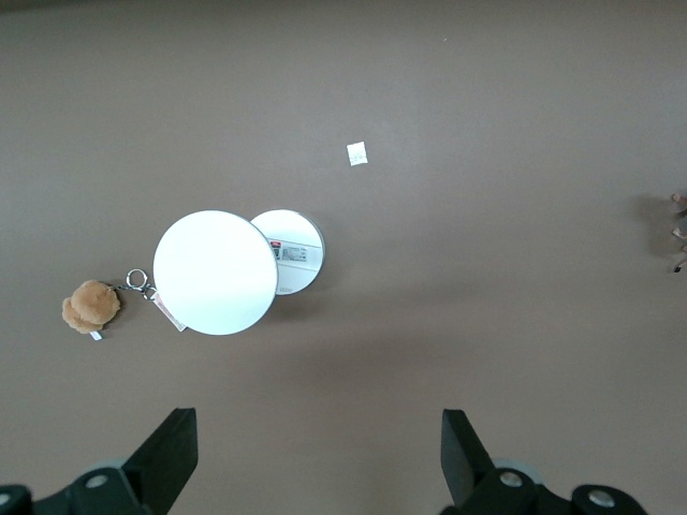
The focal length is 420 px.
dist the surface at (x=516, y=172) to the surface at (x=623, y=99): 6.7 in
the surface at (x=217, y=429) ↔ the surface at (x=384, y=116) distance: 20.8 in
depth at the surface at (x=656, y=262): 23.2 in
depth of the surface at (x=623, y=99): 22.1 in
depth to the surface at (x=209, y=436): 25.2 in
